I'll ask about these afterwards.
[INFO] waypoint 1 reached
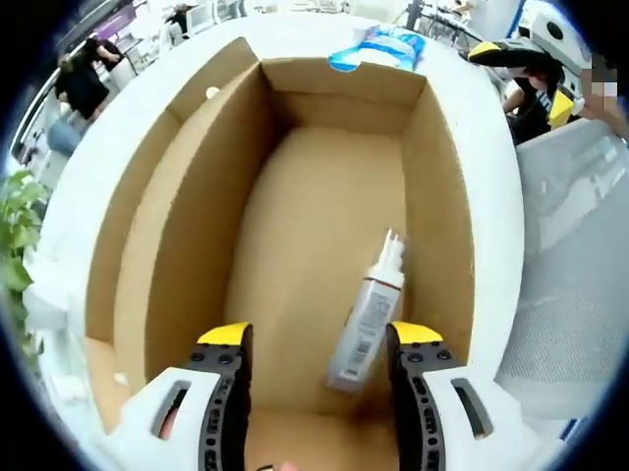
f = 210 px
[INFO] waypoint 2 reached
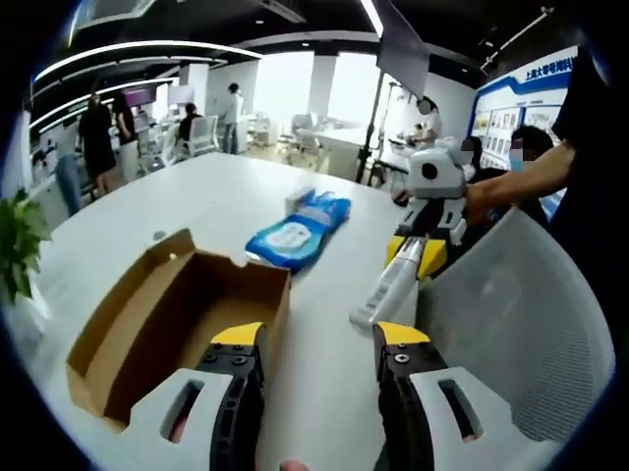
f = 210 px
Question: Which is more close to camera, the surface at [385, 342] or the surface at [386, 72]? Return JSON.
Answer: {"estimate": "surface at [385, 342]"}

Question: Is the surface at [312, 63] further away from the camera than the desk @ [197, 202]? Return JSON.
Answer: {"estimate": true}

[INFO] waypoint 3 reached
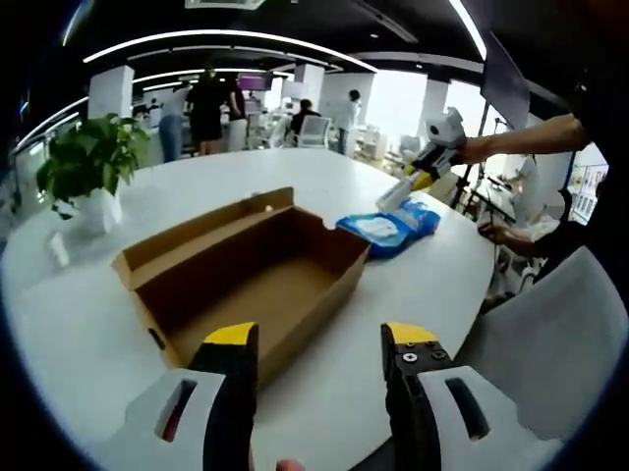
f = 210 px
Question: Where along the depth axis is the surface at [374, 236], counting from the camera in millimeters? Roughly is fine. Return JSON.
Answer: {"estimate_mm": 413}

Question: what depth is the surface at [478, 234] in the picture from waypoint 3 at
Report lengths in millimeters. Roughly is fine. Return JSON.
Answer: {"estimate_mm": 609}

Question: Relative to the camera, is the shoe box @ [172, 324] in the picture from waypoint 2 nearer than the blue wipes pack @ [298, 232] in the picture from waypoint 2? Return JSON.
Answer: {"estimate": true}

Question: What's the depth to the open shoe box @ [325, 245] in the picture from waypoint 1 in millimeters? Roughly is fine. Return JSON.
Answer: {"estimate_mm": 171}

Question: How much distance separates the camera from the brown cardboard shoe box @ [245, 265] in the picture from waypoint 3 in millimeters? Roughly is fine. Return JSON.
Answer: {"estimate_mm": 309}

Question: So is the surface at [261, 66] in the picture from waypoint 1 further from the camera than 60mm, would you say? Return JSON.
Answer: {"estimate": true}

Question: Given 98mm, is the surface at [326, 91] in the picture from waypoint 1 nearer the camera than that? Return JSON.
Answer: {"estimate": false}

